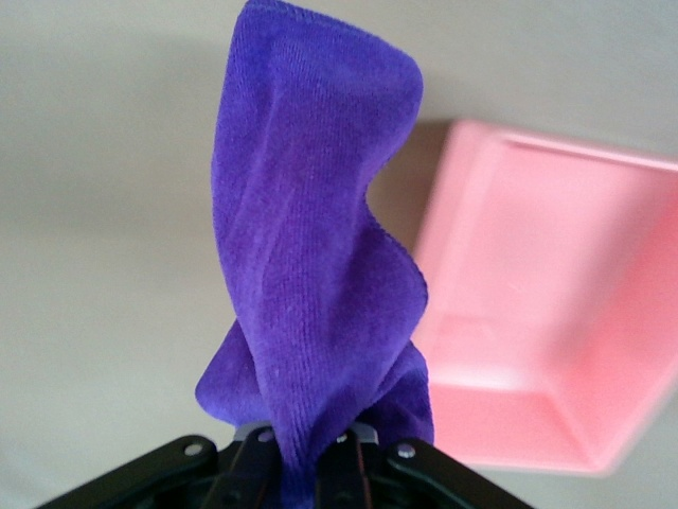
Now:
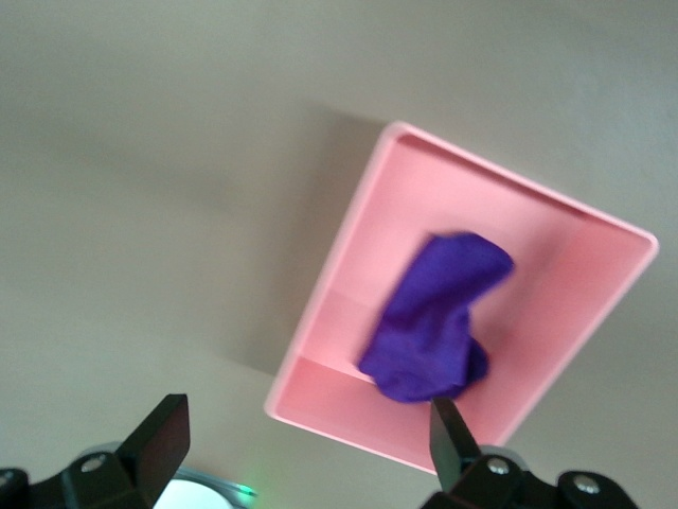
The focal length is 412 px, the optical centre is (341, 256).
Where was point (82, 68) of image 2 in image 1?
[80, 135]
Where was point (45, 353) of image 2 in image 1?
[115, 432]
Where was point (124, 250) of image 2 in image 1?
[174, 316]
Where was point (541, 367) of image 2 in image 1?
[663, 343]
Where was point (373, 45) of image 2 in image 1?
[417, 28]
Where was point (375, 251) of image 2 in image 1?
[449, 256]
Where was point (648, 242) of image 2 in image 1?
out of view
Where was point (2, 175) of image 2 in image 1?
[22, 271]
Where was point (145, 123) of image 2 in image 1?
[167, 179]
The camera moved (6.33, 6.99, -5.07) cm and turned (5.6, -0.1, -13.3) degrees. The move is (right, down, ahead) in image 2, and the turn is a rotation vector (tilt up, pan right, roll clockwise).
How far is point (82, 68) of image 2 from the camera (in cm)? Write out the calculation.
Same point in image 1: (80, 135)
Lens distortion: small
Without the rotation = (80, 135) rotated by (-5.6, 0.1, 13.3) degrees = (118, 123)
Disparity in y = 123 - 68 = 55 px
Pixels from centre = 123 - 256 = -133 px
Depth = (focal length * move down - pixels from centre * move ahead) / disparity = (412 * 6.99 - (-133) * (-5.07)) / 55 = (2879.88 - 674.31) / 55 = 2205.57 / 55 = 40.1 cm
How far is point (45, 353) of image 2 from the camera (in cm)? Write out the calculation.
Same point in image 1: (115, 432)
Lens distortion: small
Without the rotation = (115, 432) rotated by (-5.6, 0.1, 13.3) degrees = (66, 421)
Disparity in y = 421 - 353 = 68 px
Pixels from centre = 421 - 256 = 165 px
Depth = (focal length * move down - pixels from centre * move ahead) / disparity = (412 * 6.99 - 165 * (-5.07)) / 68 = (2879.88 - (-836.55)) / 68 = 3716.43 / 68 = 54.7 cm
